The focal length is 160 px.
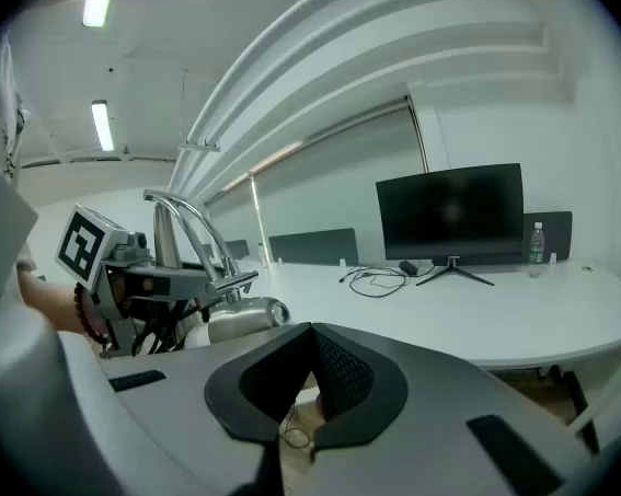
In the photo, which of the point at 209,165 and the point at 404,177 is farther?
the point at 209,165

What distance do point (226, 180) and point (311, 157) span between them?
1412 mm

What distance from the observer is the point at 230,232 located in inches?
97.60

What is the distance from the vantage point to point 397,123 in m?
0.853

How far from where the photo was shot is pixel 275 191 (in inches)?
64.86

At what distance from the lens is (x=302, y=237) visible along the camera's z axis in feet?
3.976

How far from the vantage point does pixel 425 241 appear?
0.617 metres

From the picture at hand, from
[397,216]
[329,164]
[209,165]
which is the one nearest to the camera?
[397,216]

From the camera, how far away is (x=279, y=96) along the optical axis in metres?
0.952

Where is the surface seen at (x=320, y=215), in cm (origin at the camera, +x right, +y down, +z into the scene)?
(8.4, -28.0, 138.5)

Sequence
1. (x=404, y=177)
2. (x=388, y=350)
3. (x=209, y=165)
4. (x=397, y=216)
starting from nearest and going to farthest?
(x=388, y=350)
(x=404, y=177)
(x=397, y=216)
(x=209, y=165)

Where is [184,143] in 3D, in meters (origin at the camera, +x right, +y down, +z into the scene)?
(-1.181, -0.954, 1.155)

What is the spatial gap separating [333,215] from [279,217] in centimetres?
63.7

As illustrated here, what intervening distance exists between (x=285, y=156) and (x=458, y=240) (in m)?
1.498

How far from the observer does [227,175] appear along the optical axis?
6.378 ft

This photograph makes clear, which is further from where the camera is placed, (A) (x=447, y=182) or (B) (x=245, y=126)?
(B) (x=245, y=126)

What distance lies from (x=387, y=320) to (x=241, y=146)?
1882 mm

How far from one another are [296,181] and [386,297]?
125.2 centimetres

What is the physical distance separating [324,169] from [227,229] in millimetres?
1972

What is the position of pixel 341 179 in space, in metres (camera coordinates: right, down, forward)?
(0.235, -0.528, 1.193)

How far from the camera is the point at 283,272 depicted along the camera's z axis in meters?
1.195

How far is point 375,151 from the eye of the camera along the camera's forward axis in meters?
0.993

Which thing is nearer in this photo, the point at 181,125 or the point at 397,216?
the point at 397,216
